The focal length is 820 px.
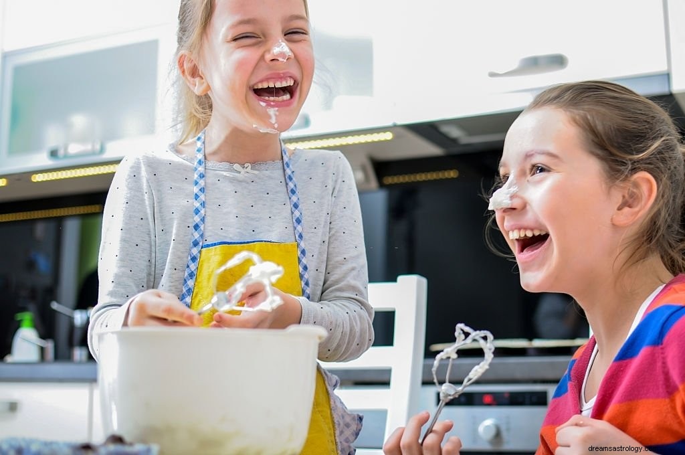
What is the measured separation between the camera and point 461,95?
2121 mm

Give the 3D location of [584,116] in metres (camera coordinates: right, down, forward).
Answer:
(0.31, -0.14, 1.05)

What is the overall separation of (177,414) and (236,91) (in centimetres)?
62

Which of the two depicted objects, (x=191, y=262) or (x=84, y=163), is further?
(x=84, y=163)

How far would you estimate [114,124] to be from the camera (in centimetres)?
259

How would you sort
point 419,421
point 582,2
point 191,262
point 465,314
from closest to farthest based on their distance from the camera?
point 419,421, point 191,262, point 582,2, point 465,314

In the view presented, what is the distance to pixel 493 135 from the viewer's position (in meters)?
2.34

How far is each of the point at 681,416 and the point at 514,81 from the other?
1.35 meters

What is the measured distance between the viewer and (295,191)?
1.15 m

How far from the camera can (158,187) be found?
1.10m

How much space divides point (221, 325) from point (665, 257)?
0.60 m

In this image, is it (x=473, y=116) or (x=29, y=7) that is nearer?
(x=473, y=116)

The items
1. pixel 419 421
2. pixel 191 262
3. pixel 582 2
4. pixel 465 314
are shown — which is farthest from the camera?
pixel 465 314

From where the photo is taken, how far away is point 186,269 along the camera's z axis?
1.06 meters

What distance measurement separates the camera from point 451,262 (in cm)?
258

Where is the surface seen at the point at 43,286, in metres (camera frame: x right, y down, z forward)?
(-1.14, 0.22, 3.13)

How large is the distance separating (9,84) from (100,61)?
37cm

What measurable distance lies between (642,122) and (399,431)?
1.68 feet

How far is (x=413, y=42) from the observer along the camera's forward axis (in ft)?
7.20

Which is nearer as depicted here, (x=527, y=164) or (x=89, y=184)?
(x=527, y=164)

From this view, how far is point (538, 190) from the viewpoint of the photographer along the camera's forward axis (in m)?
1.01

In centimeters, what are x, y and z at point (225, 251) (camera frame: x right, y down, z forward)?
(-15, 3, 104)

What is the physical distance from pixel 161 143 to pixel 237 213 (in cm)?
124
